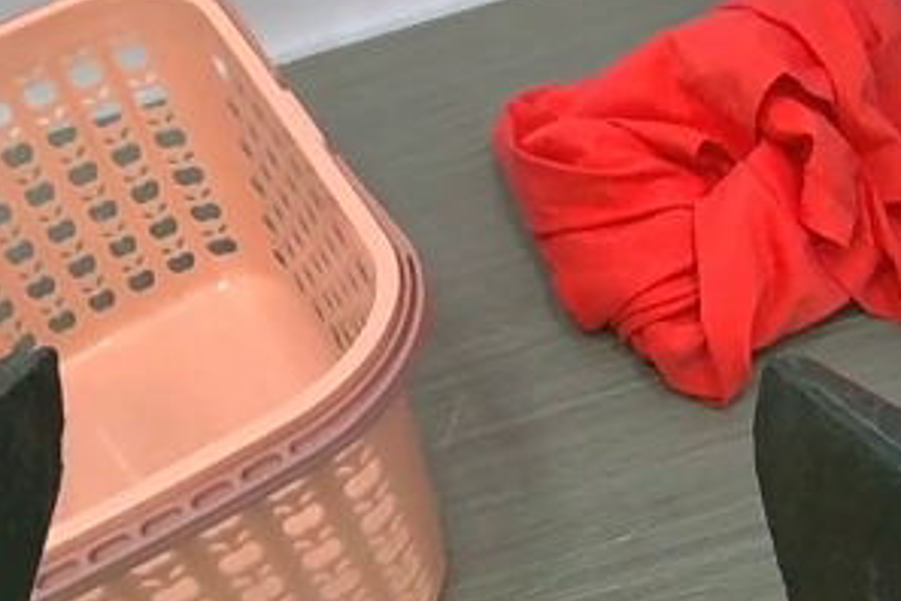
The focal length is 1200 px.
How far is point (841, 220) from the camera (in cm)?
49.7
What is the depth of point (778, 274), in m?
0.50
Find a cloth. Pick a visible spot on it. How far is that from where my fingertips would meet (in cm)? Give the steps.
Where the fingertips would meet: at (403, 381), depth ~ 14.9 cm
Cloth: at (762, 171), depth ~ 51.1 cm
Forward = object depth - fingertip depth = 51.1 - 14.9 = 36.2 cm
Right of the fingertips ~ 14.9 cm
Down from the fingertips ~ -4.7 cm
Distance = sqrt(forward**2 + right**2 + down**2) = sqrt(36.2**2 + 14.9**2 + (-4.7)**2) = 39.4 cm
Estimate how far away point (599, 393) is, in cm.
52.9
